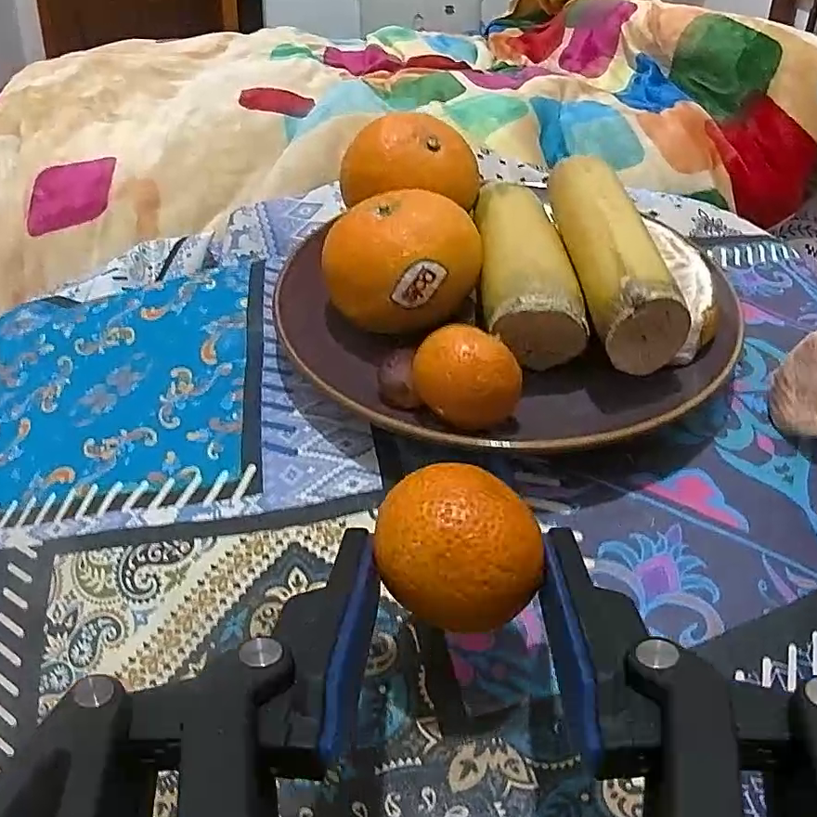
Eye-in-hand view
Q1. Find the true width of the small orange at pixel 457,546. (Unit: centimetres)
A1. 3.6cm

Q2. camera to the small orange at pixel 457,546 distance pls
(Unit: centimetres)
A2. 10.4cm

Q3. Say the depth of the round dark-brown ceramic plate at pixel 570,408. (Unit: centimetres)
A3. 19.4cm

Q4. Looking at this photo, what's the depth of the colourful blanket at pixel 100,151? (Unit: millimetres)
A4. 429mm

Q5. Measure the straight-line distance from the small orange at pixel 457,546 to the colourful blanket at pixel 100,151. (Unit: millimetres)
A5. 544mm

